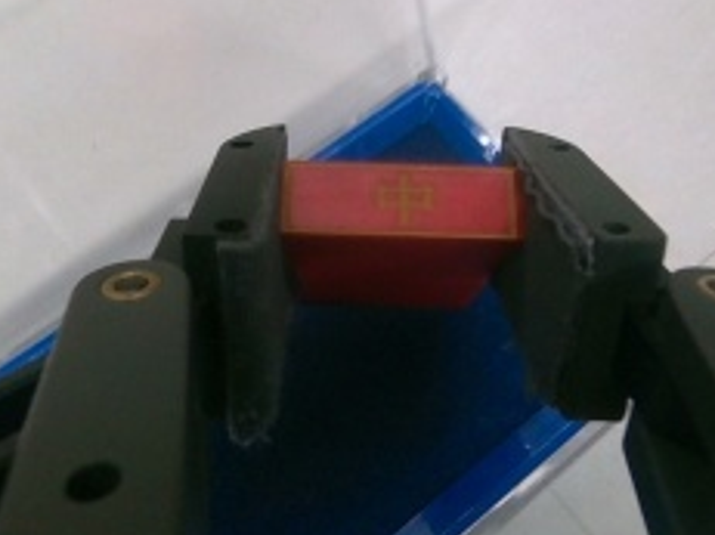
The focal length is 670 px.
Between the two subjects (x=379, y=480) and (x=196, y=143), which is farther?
(x=196, y=143)

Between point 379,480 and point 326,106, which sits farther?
point 326,106

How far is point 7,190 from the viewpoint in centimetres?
16.9

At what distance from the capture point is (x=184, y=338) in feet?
0.221

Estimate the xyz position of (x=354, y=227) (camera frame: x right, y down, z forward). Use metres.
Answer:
(0.000, -0.005, 0.086)

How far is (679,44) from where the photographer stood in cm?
18.6

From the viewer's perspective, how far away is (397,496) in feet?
0.435

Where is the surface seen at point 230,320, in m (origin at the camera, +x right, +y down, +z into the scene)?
(-0.015, 0.006, 0.079)

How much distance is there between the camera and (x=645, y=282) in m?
0.078

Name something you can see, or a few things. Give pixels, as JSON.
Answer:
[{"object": "small red block", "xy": [400, 230]}]

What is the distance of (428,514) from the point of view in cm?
13.1

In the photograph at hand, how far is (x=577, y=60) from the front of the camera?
18.5 cm

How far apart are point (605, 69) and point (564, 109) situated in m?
0.018

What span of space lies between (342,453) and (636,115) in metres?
0.118

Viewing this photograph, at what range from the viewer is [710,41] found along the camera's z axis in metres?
0.187

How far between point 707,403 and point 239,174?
61 mm

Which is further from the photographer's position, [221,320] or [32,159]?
[32,159]
